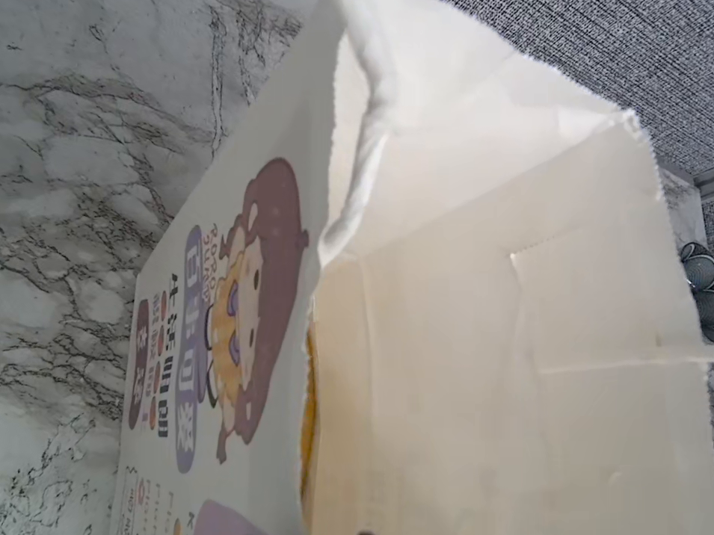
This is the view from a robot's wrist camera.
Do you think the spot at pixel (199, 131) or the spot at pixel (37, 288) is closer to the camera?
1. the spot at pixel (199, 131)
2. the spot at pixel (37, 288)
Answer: 2. the spot at pixel (37, 288)
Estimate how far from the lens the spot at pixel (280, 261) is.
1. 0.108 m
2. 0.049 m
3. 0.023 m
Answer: 1. 0.108 m
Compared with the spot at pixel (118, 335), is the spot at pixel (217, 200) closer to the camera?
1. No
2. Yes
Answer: 2. Yes
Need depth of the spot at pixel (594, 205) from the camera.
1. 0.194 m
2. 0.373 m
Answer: 1. 0.194 m
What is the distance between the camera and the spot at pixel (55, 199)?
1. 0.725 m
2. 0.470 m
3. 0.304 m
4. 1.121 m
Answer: 3. 0.304 m
